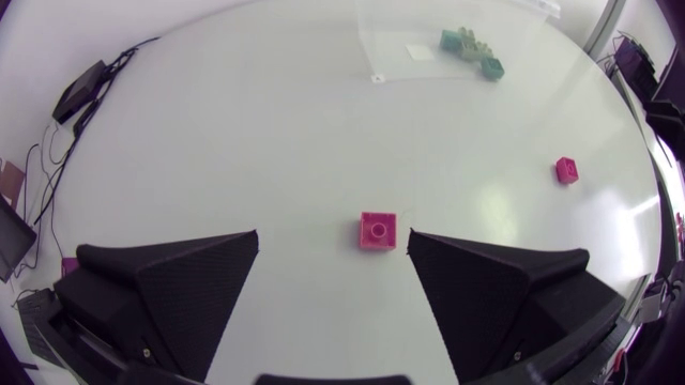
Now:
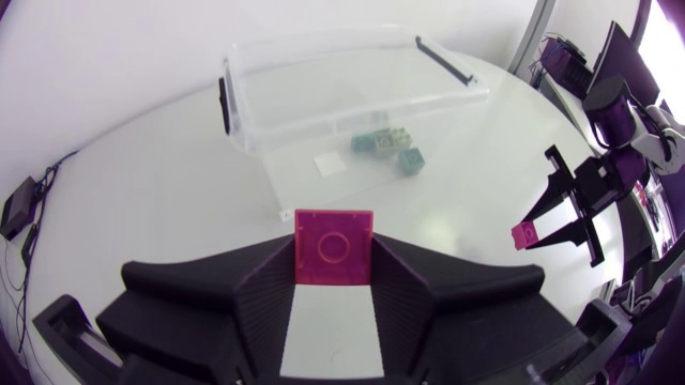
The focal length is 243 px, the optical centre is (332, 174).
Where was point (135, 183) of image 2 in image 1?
[226, 49]
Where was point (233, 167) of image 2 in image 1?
[330, 42]
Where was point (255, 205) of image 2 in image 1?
[348, 69]
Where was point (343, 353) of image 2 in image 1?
[411, 210]
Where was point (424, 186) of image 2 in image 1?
[501, 95]
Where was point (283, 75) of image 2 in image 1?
out of view
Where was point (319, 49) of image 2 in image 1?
out of view
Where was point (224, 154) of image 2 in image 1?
[322, 33]
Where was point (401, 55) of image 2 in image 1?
out of view
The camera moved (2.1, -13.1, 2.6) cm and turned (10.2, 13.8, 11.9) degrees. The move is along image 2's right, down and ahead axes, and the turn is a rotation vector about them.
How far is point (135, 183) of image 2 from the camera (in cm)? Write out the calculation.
Same point in image 1: (226, 49)
Lens distortion: too large to triangulate
Depth by eye ~ 32.4 cm
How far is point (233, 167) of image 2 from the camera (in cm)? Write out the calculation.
Same point in image 1: (330, 42)
Lens distortion: too large to triangulate
Depth by eye ~ 35.8 cm
